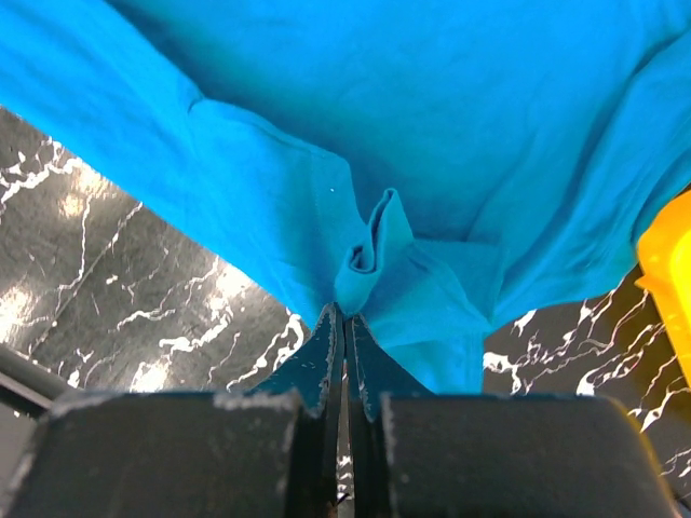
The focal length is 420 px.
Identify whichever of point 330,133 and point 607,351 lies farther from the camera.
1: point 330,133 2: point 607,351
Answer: 2
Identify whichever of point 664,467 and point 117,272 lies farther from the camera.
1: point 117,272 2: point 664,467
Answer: 2
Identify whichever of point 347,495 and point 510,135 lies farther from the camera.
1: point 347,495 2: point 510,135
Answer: 2
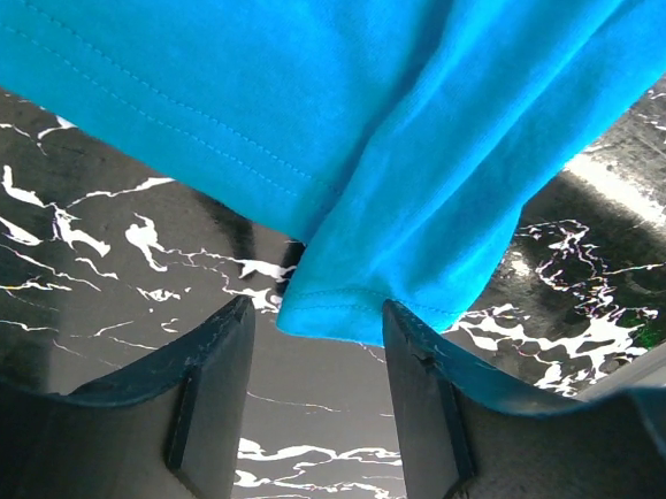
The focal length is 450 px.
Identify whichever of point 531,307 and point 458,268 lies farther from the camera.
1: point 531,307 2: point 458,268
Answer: 1
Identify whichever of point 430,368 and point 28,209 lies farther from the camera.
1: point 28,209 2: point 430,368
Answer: 1
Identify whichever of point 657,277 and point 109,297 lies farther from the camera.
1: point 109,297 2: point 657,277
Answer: 2
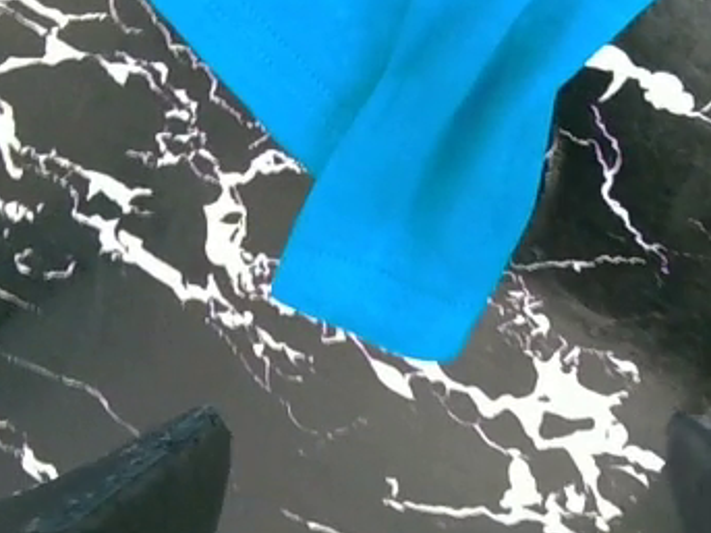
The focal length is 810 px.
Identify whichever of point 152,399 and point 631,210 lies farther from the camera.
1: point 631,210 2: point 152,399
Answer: 2
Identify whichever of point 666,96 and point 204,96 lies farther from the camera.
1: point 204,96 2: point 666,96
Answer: 1
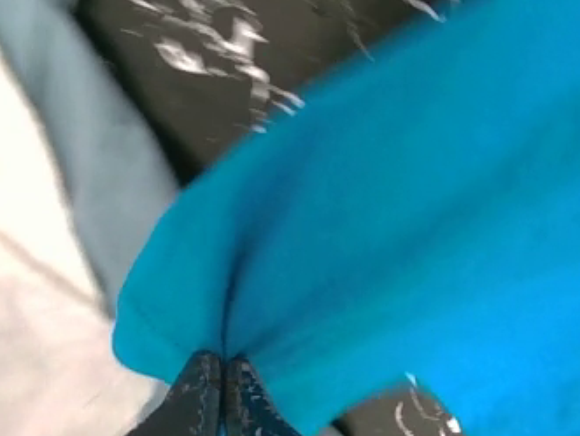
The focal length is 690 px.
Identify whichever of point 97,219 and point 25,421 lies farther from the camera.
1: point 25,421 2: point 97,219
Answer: 2
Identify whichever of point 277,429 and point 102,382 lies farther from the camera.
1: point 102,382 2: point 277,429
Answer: 1
